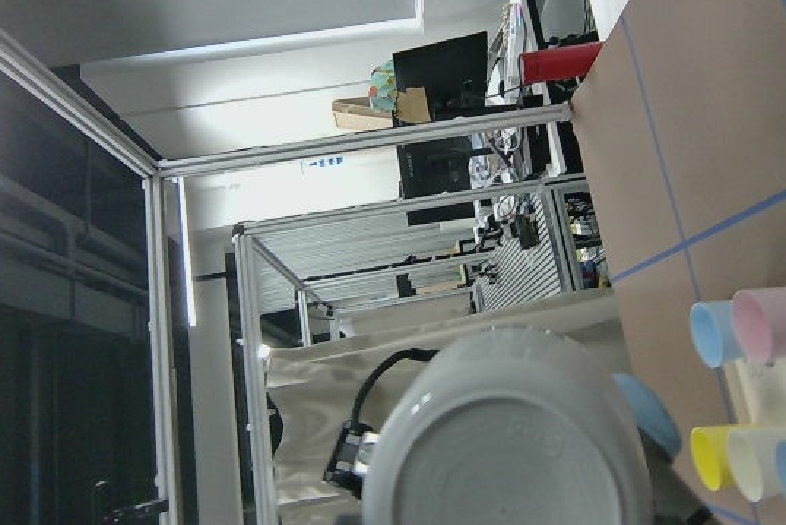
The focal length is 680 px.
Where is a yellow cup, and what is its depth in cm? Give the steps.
Position in the image: (709, 439)
Edges: (721, 427), (725, 486)
Span in pixels = √((725 - 721)² + (486 - 427)²) = 59 px
Actual span ≈ 7.2 cm
Depth = focal length × actual span / span in pixels = 680 × 7.2 / 59 = 83.0 cm
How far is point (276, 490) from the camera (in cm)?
181.7
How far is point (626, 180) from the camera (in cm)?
124.4
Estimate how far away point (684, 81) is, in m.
0.953
